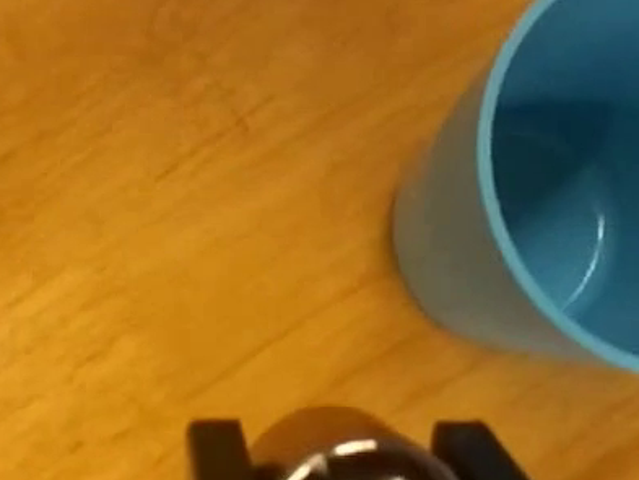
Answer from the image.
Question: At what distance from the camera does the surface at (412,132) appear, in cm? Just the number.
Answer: 30

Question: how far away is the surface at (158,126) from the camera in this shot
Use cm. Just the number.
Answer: 29

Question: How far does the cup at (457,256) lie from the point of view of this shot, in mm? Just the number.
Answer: 239

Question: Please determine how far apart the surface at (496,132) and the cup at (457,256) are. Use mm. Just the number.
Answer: 72

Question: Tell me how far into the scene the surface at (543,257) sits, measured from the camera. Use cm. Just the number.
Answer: 30

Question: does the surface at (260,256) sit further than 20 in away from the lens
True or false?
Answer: False

